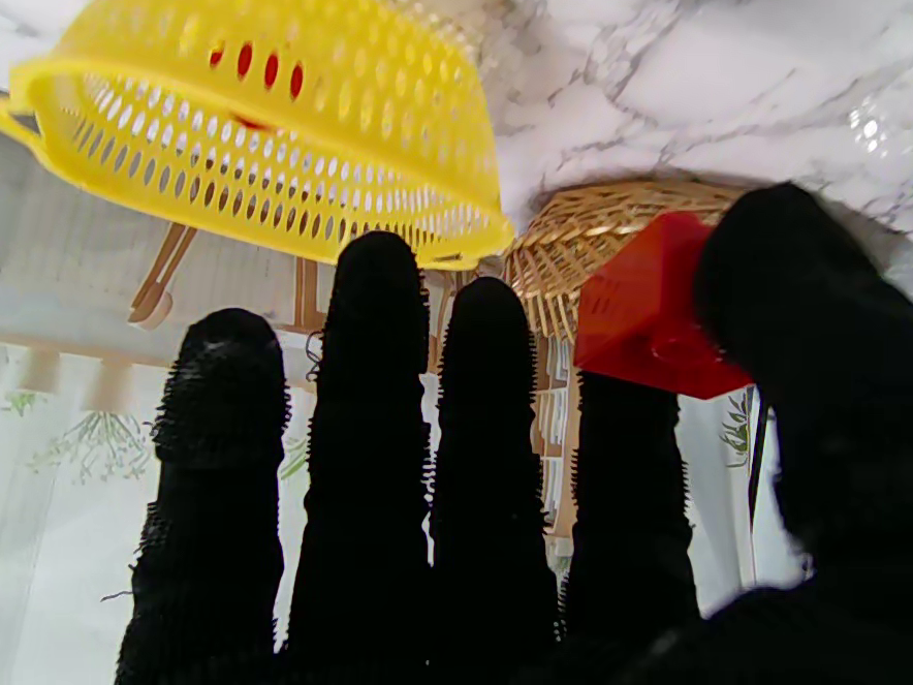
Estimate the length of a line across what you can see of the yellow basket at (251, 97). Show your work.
Physical size: about 12.2 cm
Edge pixels: (65, 33), (493, 152)
Size in pixels = sqrt((493 - 65)^2 + (152 - 33)^2) = 444 px
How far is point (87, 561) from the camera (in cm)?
52.0
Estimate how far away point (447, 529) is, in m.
0.099
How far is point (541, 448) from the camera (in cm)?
102.0
